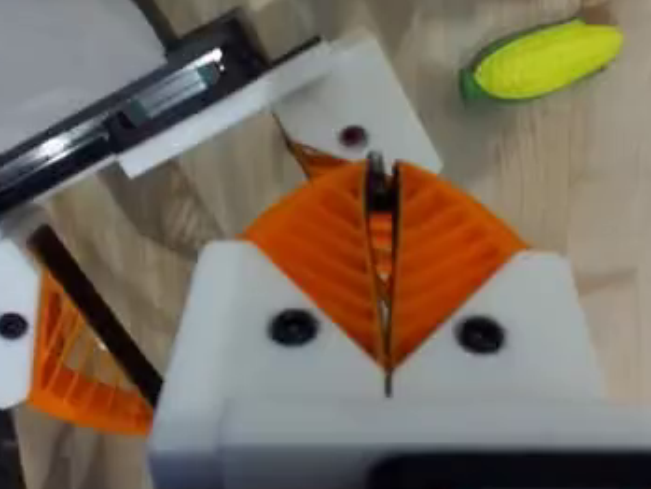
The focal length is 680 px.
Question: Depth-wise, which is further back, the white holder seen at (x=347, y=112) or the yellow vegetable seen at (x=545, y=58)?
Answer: The yellow vegetable.

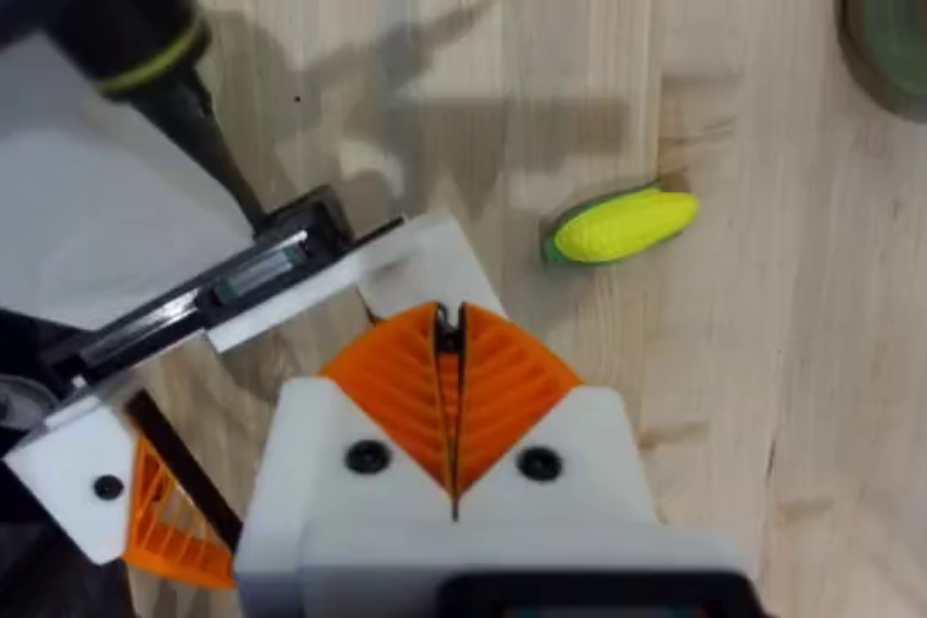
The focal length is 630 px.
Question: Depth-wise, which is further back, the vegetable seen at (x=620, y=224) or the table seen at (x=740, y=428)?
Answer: The table.

